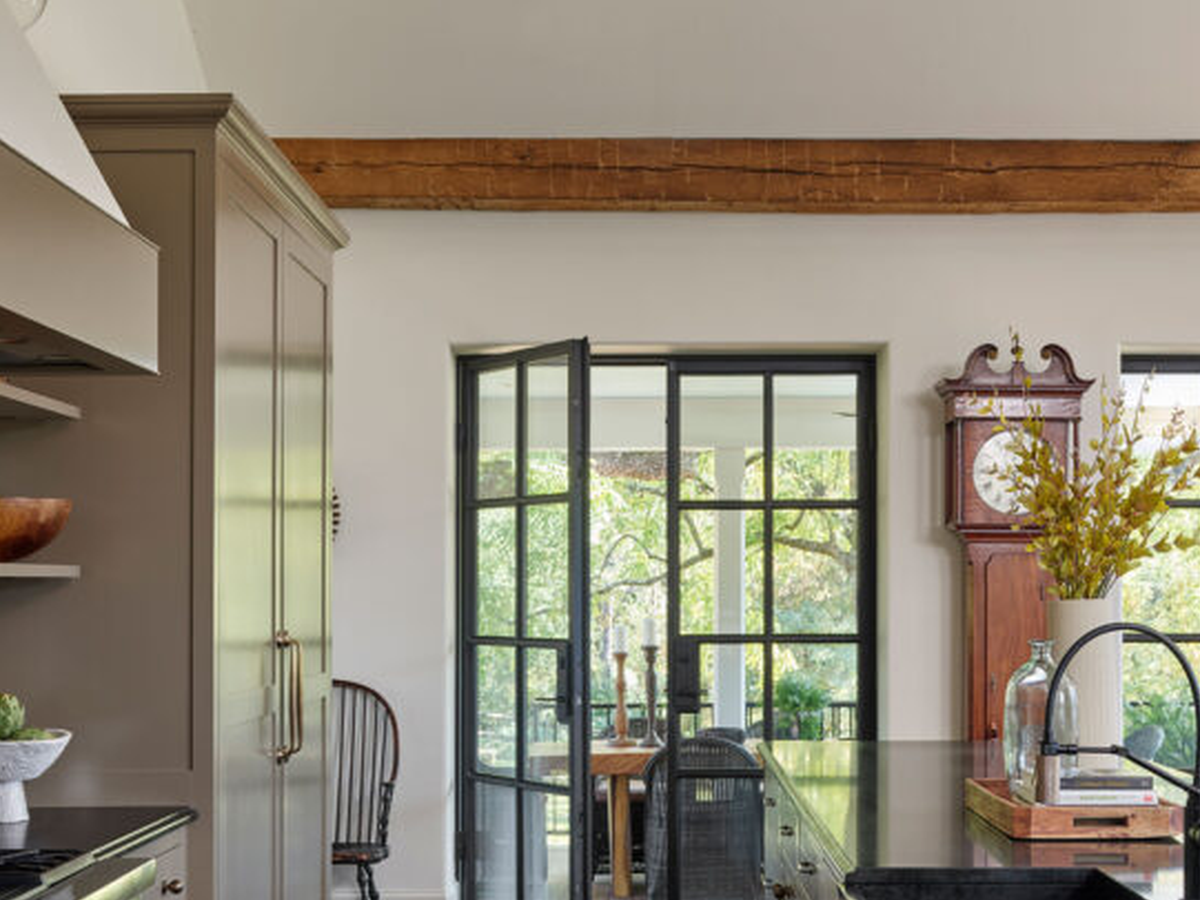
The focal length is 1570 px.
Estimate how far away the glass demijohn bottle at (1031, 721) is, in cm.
308.4
